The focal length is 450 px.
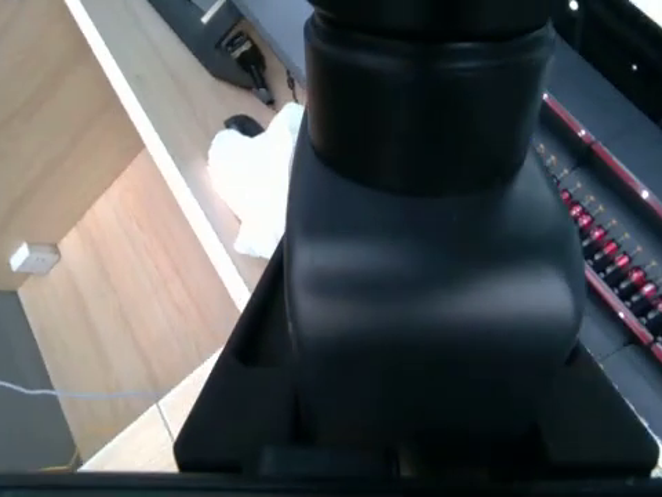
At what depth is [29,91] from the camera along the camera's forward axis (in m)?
0.957

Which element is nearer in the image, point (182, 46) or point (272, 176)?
point (272, 176)

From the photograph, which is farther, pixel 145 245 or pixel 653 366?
pixel 653 366

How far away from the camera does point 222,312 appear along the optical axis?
107.7 cm

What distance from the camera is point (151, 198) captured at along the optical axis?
1.250 m

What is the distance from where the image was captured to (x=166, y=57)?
699mm

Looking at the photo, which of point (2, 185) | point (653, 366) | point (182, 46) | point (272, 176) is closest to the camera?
point (272, 176)

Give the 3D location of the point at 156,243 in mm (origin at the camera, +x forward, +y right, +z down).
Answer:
(1222, -458, -12)

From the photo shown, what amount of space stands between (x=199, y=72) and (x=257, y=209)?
47.2 cm

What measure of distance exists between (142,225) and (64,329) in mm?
429

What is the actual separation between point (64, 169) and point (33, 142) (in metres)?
0.101

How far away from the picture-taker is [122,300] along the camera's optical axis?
4.173 ft

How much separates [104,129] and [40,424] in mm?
739

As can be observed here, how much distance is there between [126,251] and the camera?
1.282 m

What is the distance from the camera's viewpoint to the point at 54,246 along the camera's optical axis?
4.287 feet

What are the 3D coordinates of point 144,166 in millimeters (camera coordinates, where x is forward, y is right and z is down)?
(1239, -498, -219)

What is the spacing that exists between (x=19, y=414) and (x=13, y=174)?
1.894 feet

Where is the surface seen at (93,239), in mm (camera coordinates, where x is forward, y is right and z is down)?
(1360, -692, -26)

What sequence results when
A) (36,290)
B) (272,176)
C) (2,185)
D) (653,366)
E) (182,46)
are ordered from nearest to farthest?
(272,176) → (182,46) → (2,185) → (36,290) → (653,366)

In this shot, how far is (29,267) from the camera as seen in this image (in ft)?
4.263

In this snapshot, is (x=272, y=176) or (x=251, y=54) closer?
(x=272, y=176)

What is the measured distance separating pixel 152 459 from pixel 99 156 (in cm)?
92.5

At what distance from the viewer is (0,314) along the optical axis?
1282 millimetres
